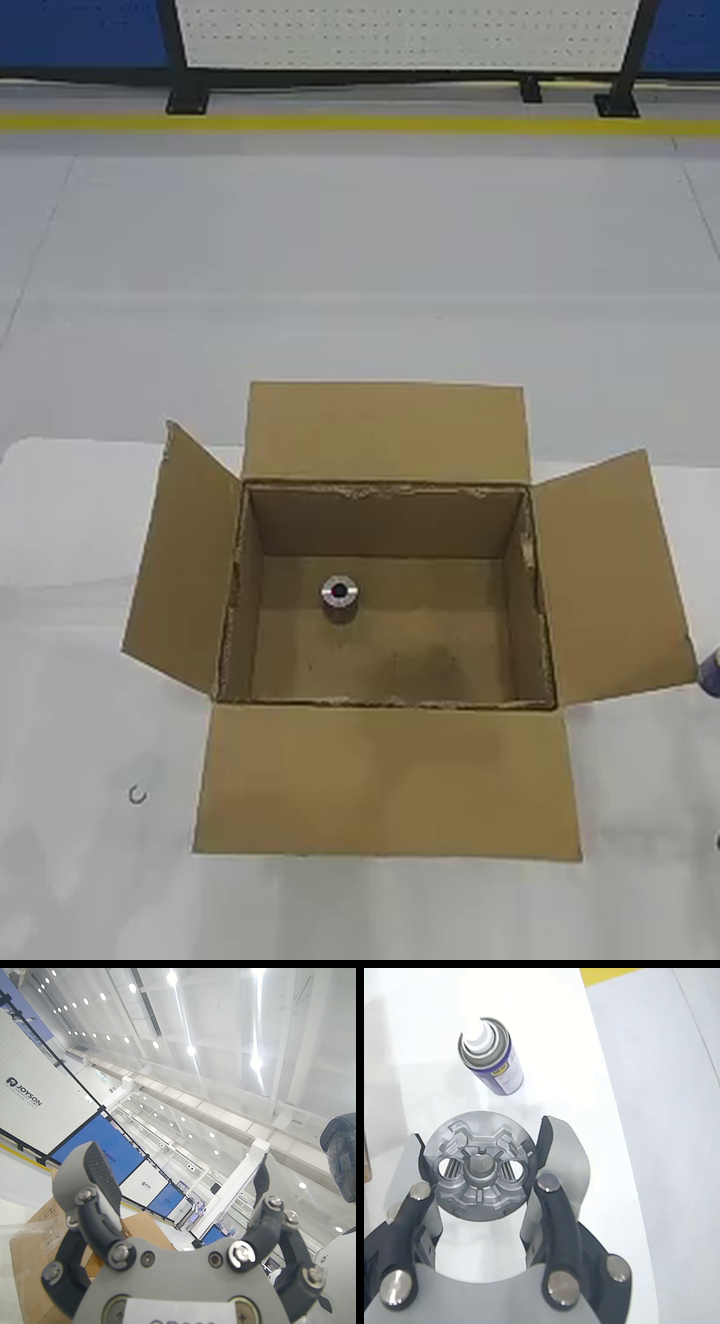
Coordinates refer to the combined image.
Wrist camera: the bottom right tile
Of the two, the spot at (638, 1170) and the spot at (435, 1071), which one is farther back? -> the spot at (638, 1170)
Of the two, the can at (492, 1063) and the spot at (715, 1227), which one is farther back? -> the spot at (715, 1227)
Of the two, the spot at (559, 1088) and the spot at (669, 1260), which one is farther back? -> the spot at (669, 1260)
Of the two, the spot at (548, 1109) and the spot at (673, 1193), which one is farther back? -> the spot at (673, 1193)
